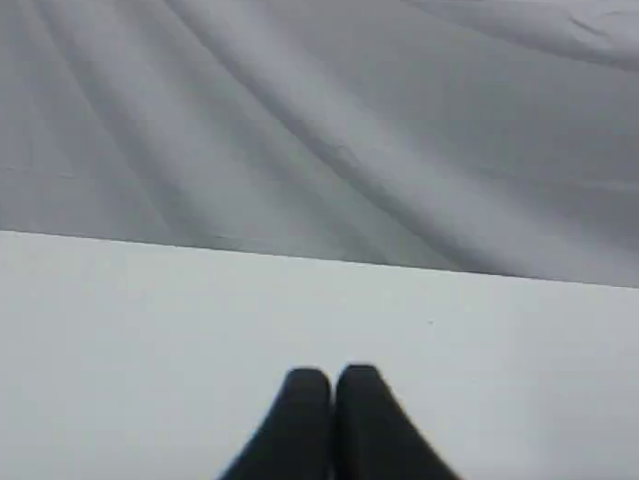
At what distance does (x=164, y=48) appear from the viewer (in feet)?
3.721

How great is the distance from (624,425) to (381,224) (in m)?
0.732

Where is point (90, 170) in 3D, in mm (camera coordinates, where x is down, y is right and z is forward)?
(-102, -335, 1219)

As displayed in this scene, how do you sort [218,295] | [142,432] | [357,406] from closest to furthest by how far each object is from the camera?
[357,406] < [142,432] < [218,295]

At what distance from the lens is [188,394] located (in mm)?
508

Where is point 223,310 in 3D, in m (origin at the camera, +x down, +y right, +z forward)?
(0.051, -0.070, 0.606)

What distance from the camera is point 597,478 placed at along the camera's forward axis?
17.78 inches

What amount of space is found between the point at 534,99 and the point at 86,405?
777mm

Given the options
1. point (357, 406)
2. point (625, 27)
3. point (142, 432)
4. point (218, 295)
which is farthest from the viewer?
point (625, 27)

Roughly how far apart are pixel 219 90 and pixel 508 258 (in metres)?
0.480

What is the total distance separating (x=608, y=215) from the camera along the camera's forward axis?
115.0 cm

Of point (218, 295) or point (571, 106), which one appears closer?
point (218, 295)

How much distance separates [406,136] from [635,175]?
31.0 centimetres

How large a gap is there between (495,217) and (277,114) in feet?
1.123

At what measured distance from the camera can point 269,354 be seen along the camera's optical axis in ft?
1.819

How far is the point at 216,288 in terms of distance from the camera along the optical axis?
0.640 meters

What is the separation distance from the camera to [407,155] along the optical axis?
1.159 m

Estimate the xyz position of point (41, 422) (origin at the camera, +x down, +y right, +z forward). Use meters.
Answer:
(0.103, -0.158, 0.477)

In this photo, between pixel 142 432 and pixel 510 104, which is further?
pixel 510 104

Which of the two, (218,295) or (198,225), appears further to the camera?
(198,225)

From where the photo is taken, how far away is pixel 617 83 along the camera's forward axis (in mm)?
1051

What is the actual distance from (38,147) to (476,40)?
639 millimetres

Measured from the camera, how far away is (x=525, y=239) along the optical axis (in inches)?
46.89
